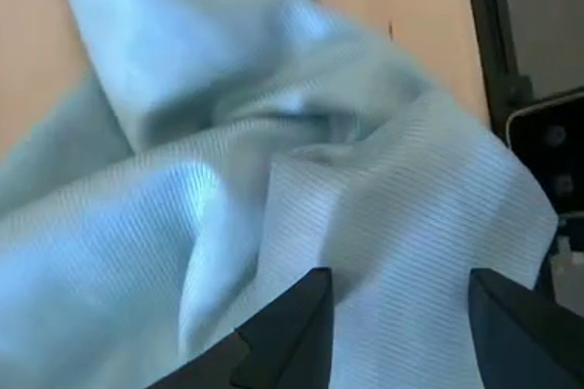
Input: How far must I push the gripper forward so the fingertips line up with the light blue towel at (391, 234), in millimetres? Use a full sentence.
Output: The fingertips would draw even with the light blue towel at (391, 234) after a forward move of 11 mm.
Input: Gripper-to-light blue towel at (391, 234) alignment offset, please. Measure in millimetres. Use a full sentence.
Output: Getting the TCP in line with the light blue towel at (391, 234) takes 2 mm to the left and 8 mm up.
